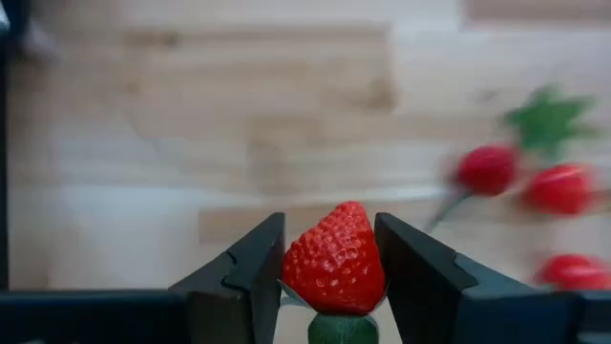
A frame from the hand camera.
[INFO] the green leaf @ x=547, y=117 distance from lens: 16 cm
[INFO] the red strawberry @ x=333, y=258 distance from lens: 9 cm
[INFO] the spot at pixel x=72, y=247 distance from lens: 14 cm
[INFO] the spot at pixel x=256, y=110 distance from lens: 15 cm
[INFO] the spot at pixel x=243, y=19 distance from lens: 15 cm
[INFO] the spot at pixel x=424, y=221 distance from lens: 15 cm
